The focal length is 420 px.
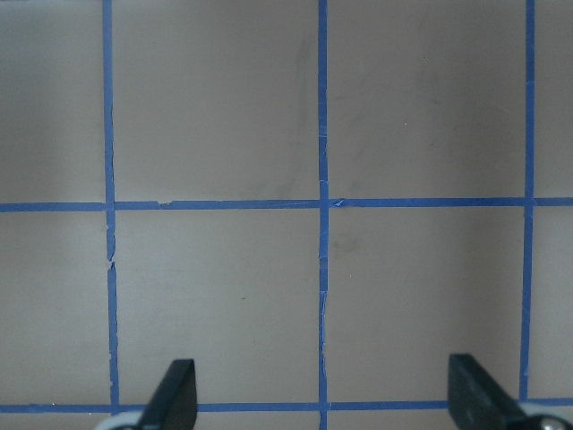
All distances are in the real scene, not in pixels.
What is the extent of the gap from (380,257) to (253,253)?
14.5 cm

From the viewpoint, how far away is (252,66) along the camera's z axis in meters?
0.465

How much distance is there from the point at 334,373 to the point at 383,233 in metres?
0.173

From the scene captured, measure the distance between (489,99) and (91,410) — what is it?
1.908ft

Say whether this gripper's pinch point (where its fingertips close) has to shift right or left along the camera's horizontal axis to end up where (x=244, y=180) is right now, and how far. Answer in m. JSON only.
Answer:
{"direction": "left", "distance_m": 0.061}

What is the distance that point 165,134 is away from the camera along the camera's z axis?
18.43 inches

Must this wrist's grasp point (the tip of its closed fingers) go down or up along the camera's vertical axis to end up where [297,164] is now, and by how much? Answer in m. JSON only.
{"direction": "up", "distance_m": 0.117}

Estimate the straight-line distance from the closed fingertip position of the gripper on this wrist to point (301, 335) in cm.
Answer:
33.2

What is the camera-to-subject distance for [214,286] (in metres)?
0.478

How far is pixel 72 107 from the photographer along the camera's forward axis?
46.5cm

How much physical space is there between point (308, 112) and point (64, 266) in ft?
1.076

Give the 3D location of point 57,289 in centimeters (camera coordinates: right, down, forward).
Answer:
(-26.3, 8.4, 47.5)

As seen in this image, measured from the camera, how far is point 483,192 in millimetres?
475

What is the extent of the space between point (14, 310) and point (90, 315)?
0.288 feet

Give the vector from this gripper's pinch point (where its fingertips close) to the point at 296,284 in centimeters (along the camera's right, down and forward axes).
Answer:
(-0.2, 2.0, 31.9)

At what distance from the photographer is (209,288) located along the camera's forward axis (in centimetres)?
47.8

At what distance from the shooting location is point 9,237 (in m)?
0.471

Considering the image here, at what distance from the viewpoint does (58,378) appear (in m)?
0.482

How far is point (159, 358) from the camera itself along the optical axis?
48.2 centimetres

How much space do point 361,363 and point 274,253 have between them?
163mm

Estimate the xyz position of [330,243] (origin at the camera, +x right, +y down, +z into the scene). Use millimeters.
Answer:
(49, 31, 477)

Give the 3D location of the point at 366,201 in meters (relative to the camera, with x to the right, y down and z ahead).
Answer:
(0.090, -0.018, 0.474)
